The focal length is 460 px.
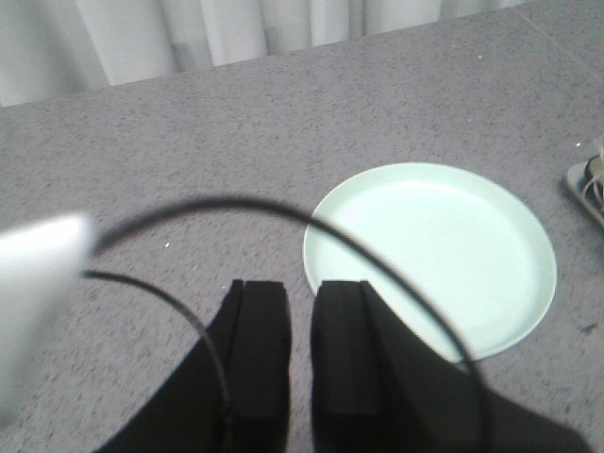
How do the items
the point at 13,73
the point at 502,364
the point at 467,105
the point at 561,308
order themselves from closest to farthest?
the point at 502,364 < the point at 561,308 < the point at 467,105 < the point at 13,73

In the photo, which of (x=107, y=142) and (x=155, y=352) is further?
(x=107, y=142)

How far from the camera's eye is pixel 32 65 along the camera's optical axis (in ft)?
1.832

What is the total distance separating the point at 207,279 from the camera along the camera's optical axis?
37.4 centimetres

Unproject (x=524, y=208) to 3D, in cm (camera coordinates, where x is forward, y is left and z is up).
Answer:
(36.6, -17.4, -0.2)

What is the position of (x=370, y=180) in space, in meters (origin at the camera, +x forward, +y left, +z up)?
(0.412, -0.060, 0.022)

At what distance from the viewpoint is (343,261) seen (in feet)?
1.209

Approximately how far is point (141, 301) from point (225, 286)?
0.218ft

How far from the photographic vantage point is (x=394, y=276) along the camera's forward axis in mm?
356

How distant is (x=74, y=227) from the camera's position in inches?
16.76

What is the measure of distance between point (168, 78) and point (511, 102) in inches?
15.70

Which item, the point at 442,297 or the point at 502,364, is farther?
the point at 442,297

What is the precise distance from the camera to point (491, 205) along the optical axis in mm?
386

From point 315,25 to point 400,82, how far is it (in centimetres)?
14.0

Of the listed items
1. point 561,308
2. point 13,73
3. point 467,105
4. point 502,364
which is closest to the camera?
point 502,364

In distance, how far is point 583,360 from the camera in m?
0.305

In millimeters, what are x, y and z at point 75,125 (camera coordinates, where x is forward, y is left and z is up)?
(530, 258, 92)

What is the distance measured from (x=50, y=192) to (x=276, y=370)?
453 mm

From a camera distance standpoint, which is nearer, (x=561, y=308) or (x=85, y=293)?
(x=561, y=308)

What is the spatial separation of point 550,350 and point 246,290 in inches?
11.16

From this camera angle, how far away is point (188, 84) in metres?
0.567

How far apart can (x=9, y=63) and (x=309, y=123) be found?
14.05 inches

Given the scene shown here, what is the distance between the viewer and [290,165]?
0.456 m
